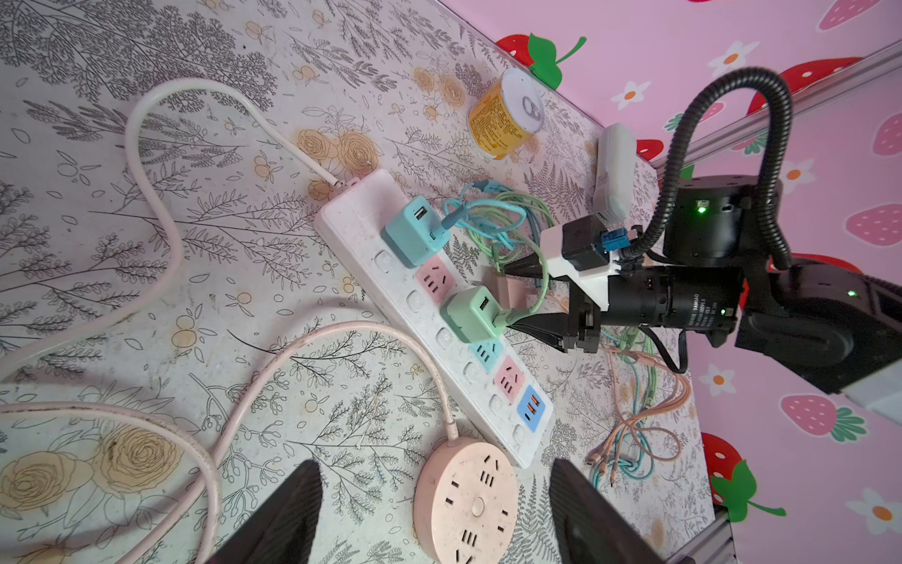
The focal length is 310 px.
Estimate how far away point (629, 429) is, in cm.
48.8
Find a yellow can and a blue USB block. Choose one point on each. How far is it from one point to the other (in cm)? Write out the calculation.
Yellow can: pixel (505, 118), depth ≈ 36.0 cm
Blue USB block: pixel (415, 236), depth ≈ 24.0 cm
Offset in the image plane ≈ 17.5 cm
Depth offset = 36.0 − 24.0 = 12.0 cm
Straight-line distance = √(offset in the image plane² + depth offset²) = √(17.5² + 12.0²) = 21.2 cm
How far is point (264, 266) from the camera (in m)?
0.241
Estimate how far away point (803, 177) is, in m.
0.600
